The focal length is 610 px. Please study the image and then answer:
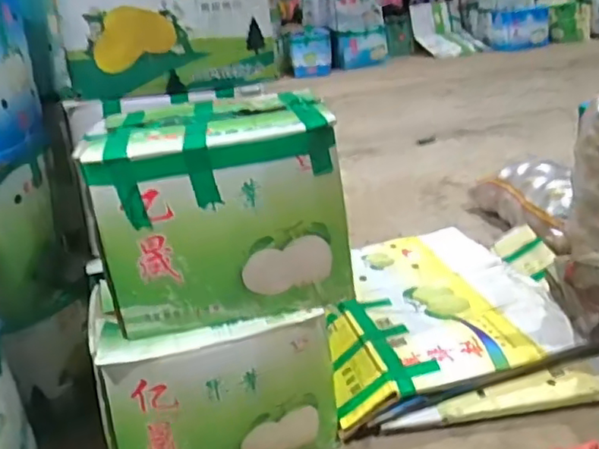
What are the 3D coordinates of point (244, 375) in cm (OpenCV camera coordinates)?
(-10.3, 28.2, 115.1)

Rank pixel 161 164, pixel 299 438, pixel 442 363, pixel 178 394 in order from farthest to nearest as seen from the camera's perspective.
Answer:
pixel 442 363 → pixel 299 438 → pixel 178 394 → pixel 161 164

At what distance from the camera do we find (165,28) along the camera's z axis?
1.29 m

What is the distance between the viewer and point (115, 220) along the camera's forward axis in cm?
104.7

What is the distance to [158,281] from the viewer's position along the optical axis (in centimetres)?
110.1

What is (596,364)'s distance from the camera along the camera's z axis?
140.7cm

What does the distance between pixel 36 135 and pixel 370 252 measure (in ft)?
3.40

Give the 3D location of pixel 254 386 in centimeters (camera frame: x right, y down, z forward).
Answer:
(-8.5, 30.9, 117.0)

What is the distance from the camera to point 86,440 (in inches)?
58.58

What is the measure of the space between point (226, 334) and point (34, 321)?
54.9cm

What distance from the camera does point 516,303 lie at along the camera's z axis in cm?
157.6

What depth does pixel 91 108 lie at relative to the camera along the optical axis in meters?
1.35

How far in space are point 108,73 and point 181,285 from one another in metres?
0.53

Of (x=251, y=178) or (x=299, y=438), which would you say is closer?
(x=251, y=178)

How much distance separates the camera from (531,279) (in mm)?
1701

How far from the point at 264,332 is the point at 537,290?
2.805 ft

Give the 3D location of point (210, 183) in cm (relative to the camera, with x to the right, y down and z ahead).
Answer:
(-15.1, -7.1, 103.4)

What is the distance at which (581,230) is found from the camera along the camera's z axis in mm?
1689

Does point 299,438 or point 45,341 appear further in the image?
point 45,341

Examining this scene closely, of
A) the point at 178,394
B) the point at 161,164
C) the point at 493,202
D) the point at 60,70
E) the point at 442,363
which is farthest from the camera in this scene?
the point at 493,202

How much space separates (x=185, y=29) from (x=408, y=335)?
0.89 m

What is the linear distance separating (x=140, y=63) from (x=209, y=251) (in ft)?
1.64

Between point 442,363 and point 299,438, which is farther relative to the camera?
point 442,363
